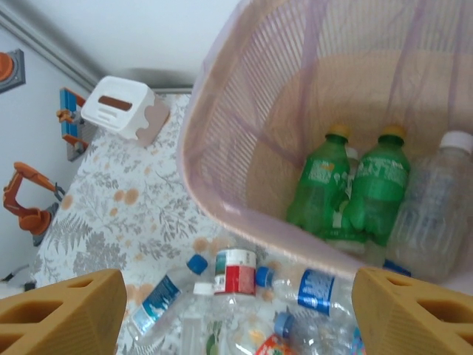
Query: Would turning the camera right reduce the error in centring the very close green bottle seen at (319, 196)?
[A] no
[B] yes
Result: [B] yes
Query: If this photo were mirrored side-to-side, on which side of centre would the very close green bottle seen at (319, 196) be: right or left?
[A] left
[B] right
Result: [A] left
